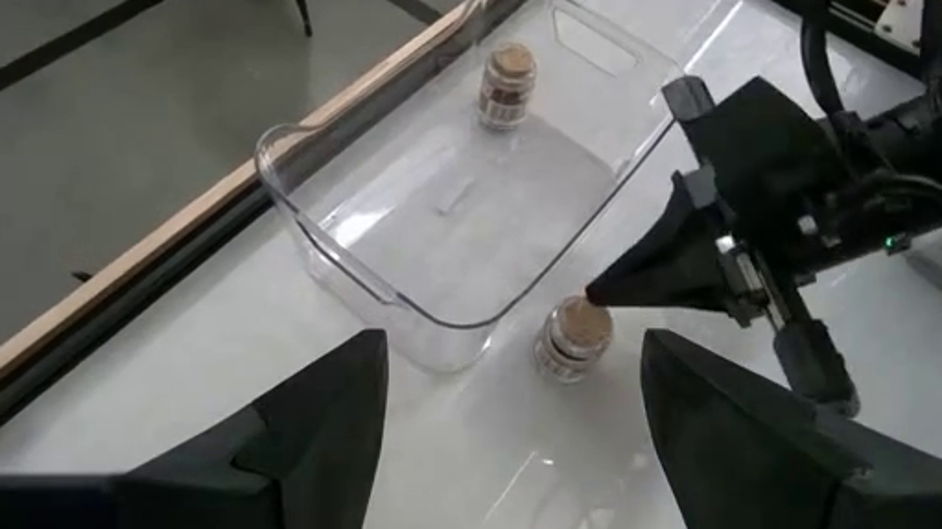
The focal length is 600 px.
Measured only along the gripper's pointing direction, how far away from the fingertips is the tan-lidded spice jar @ (572, 334) (inches)? 9.0 inches
Does the end effector need a leftward or rightward shift to align with the tan-lidded spice jar @ (572, 334)? Right
